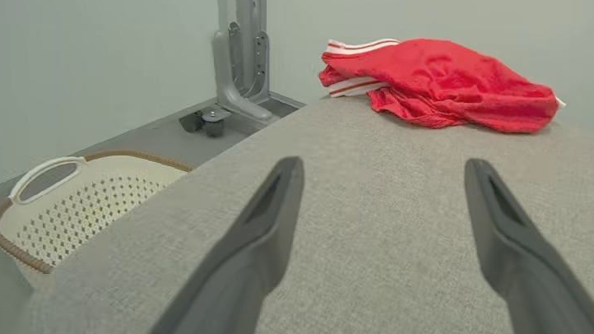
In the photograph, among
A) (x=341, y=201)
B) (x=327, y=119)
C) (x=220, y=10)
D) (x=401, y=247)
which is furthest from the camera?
(x=220, y=10)

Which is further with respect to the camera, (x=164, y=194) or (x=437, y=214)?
(x=164, y=194)

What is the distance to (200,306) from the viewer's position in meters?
0.070

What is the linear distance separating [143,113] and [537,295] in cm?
91.2

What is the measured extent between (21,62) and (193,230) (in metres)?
0.560

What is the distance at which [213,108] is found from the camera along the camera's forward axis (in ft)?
3.414

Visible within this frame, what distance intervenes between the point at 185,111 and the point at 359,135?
673 mm

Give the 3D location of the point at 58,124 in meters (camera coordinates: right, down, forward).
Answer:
(-0.408, -0.075, 0.766)

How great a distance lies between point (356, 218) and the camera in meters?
0.295

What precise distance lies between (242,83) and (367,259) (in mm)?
901

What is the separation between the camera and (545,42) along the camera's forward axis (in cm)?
66.5

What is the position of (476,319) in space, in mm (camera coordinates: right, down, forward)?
(105, 90, 225)

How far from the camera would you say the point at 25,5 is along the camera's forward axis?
0.654 metres

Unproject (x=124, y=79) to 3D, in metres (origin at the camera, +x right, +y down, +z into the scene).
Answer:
(-0.326, -0.170, 0.830)

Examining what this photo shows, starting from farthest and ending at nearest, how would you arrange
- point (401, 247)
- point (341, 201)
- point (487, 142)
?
point (487, 142), point (341, 201), point (401, 247)

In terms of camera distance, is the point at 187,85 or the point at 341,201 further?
the point at 187,85

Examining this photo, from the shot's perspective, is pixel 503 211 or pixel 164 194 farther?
pixel 164 194

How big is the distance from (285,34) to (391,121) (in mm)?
673

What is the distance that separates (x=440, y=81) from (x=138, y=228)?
34.2cm

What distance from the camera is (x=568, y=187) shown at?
317 mm

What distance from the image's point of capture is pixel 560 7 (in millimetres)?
625

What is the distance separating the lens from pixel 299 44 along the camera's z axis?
1.003 metres

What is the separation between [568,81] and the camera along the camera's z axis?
66.7 cm
